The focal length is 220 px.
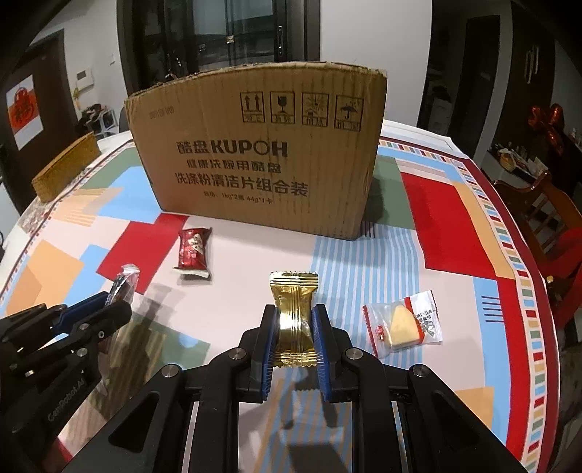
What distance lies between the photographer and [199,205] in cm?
21.9

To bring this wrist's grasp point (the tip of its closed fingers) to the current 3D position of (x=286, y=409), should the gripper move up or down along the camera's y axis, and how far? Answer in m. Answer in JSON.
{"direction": "down", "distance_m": 0.066}

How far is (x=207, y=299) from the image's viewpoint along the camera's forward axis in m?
0.171

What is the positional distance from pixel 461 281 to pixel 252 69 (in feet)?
0.812

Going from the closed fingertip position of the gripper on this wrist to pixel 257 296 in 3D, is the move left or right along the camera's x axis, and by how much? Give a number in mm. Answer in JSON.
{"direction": "left", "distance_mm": 30}

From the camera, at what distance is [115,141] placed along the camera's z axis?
22.07 inches

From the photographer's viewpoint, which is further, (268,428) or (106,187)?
(106,187)

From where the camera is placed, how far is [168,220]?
232mm

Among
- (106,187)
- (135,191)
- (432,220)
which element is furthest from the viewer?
(106,187)

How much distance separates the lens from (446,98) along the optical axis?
2.066m

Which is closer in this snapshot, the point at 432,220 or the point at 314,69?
the point at 314,69

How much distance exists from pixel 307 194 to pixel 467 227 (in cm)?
21.6

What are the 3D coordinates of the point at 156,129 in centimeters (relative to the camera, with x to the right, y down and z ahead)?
(-12.3, -10.9, 15.2)

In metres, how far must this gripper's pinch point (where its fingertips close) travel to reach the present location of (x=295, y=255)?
0.078

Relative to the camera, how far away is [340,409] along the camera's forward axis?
0.117 meters

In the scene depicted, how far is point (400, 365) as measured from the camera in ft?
0.435

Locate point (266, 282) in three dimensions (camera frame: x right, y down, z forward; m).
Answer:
(-0.023, 0.026, 0.182)

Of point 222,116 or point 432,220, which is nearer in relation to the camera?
point 222,116

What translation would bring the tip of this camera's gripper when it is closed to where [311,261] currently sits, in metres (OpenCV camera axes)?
(0.014, -0.027, 0.065)

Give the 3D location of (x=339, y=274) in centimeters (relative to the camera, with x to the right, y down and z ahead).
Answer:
(3.8, 2.0, 18.6)

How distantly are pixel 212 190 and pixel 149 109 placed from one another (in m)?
0.102

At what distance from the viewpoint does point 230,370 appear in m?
0.065

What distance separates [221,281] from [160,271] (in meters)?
0.068

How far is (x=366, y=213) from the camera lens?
238 millimetres

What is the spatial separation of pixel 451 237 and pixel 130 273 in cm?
31.4

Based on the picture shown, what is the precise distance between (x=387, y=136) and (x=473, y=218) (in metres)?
0.265

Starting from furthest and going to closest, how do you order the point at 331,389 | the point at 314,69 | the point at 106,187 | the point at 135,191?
the point at 106,187
the point at 135,191
the point at 314,69
the point at 331,389
